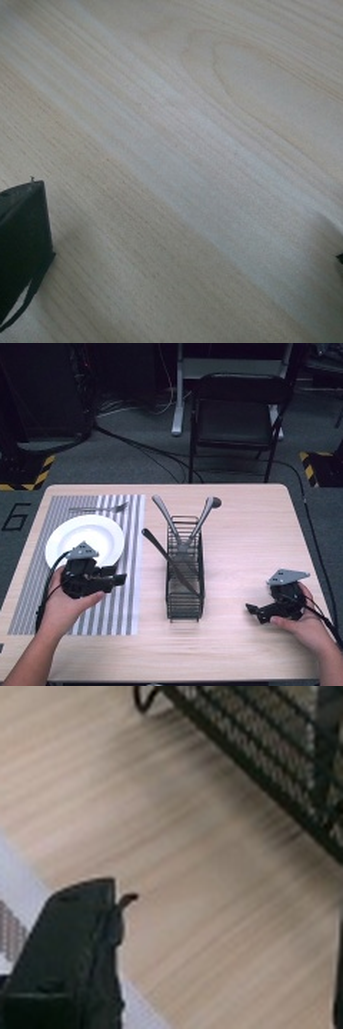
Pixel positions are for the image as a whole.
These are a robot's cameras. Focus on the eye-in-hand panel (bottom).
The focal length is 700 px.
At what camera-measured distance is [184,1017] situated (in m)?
0.215

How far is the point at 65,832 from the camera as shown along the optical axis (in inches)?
9.67

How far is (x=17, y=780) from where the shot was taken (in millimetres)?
254

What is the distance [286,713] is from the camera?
12.06 inches

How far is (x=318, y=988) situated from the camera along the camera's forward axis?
0.760 ft

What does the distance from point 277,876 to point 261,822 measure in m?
0.025

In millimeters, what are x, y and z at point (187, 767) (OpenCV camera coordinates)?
(6, -35, 276)

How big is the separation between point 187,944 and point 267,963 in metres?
0.028

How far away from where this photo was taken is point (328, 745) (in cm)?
23.3

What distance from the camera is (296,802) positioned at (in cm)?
23.5

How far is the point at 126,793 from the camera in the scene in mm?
262

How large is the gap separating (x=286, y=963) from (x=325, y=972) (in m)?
0.014

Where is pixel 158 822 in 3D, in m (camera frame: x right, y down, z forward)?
(-0.005, -0.013, 0.257)

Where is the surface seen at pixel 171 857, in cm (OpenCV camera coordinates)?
(0.0, 0.0, 25.0)

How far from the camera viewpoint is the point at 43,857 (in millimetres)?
238
